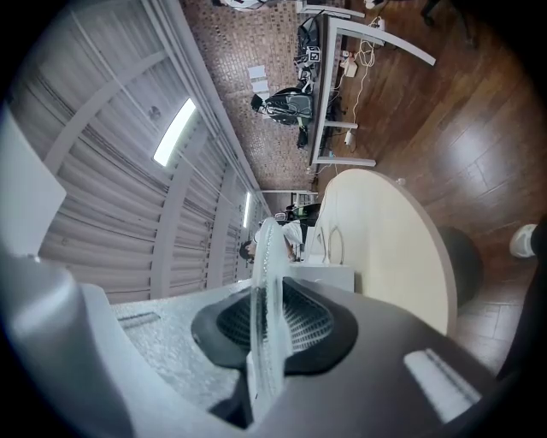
Looking at this photo, what's the depth of pixel (221, 127)? Give it in centimetres. Just the number.
237
How far does the camera sit from pixel (202, 245)? Give it in centimetres. Just the number.
250
please estimate depth for pixel (357, 198)
Give it in centimetres. Just the number.
30
